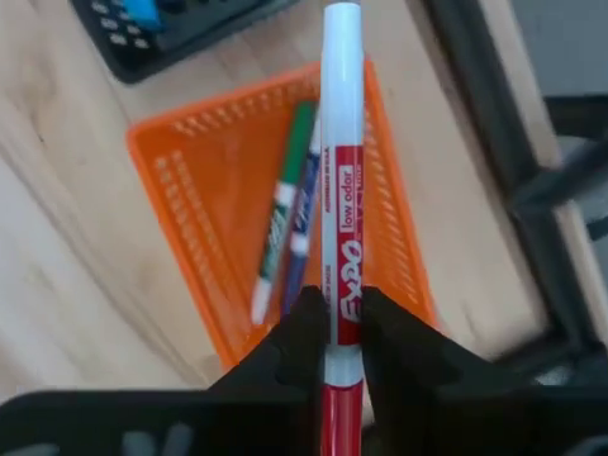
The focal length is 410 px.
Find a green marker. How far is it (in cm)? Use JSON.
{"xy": [304, 112], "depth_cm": 23.4}
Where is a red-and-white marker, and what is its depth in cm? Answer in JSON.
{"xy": [343, 57], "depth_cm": 9.2}
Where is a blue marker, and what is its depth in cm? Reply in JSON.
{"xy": [304, 213], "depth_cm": 24.5}
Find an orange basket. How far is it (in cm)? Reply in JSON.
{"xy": [208, 147], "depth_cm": 23.8}
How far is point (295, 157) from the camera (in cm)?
23.9
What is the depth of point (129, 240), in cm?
25.0
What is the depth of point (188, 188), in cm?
23.3
